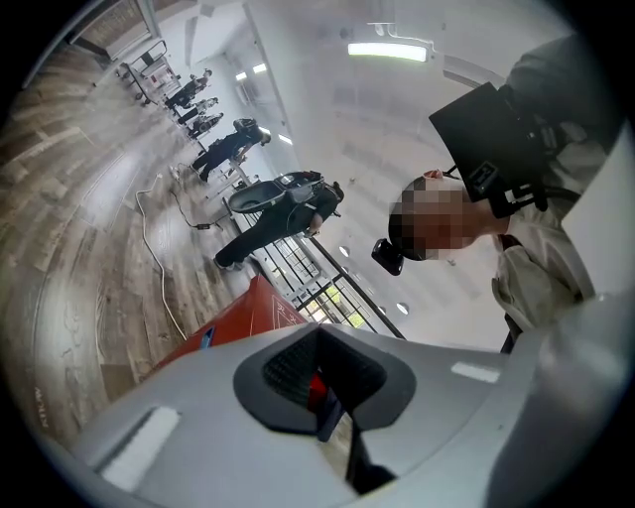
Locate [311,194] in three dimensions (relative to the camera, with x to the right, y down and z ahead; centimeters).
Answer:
(-5.1, -48.5, 121.0)

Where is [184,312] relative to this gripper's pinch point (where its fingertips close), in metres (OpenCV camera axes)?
(-0.684, 0.249, 0.474)

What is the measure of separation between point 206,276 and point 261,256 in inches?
62.08

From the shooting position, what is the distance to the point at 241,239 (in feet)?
4.212

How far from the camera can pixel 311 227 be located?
55.25 inches

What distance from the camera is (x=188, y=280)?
756 mm

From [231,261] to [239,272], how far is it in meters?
0.317

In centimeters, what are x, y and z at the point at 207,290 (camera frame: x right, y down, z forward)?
(-75.3, 26.0, 88.6)

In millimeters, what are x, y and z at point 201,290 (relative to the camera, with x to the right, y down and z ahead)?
(-752, 246, 824)

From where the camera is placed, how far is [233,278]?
1.362 metres

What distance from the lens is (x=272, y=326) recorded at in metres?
0.199

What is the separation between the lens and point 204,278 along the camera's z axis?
93.6 cm

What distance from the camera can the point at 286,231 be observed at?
1.338m

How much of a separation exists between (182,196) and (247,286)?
1.268 meters

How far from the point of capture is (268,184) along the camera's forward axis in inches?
46.15

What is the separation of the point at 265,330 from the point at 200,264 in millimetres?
1166

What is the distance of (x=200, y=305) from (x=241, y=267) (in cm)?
104.3

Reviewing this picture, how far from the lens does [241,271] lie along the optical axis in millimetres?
1656

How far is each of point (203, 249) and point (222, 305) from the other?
58.5 centimetres
